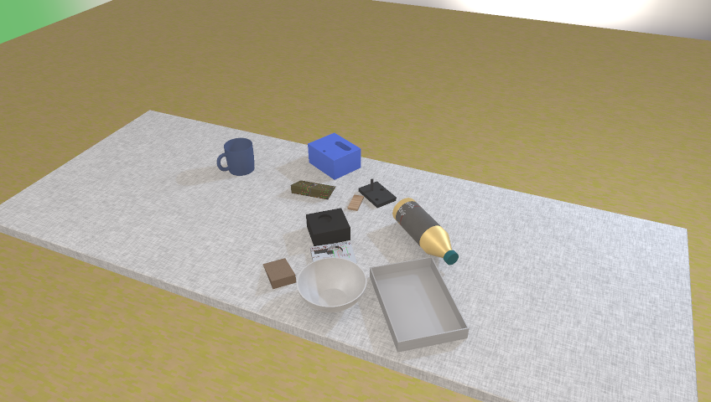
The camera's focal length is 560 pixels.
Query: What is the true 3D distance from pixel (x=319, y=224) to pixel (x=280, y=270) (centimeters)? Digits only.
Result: 14.5
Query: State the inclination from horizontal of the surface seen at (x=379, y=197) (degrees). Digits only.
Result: 1
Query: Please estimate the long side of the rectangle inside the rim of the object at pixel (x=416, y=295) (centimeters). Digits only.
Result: 19.6
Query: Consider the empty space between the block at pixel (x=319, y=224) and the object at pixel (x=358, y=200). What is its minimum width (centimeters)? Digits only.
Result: 4.4
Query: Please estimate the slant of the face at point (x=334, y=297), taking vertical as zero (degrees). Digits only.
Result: 90
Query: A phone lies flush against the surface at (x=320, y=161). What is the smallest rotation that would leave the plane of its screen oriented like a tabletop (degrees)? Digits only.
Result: 90
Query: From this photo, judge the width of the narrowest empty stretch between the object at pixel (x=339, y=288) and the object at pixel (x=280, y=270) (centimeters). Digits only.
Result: 3.1
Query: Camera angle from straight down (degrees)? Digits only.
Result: 54
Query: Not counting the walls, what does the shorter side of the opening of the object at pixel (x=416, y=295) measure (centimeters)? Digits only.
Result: 13.1
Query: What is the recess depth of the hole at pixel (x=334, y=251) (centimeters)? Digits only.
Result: 0.6
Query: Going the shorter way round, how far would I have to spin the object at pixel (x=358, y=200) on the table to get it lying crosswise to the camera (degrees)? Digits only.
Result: 73
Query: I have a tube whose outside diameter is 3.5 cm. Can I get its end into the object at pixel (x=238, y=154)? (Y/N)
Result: Y
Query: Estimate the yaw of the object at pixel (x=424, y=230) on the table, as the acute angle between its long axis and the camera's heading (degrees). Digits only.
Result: 27
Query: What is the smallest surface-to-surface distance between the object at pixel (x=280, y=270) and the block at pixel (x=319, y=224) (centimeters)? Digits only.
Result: 7.0
